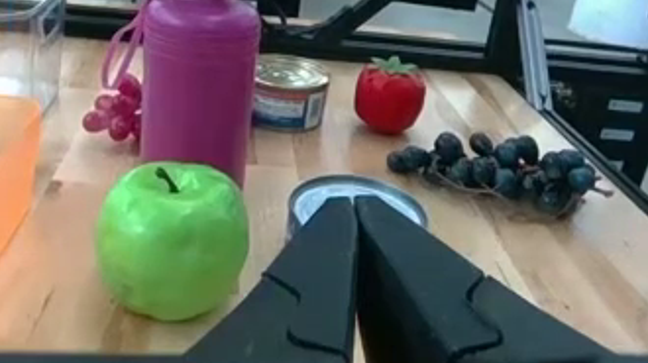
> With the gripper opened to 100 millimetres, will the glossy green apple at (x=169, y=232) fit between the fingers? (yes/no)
Yes
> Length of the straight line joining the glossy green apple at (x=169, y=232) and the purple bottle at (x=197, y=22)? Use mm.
138 millimetres
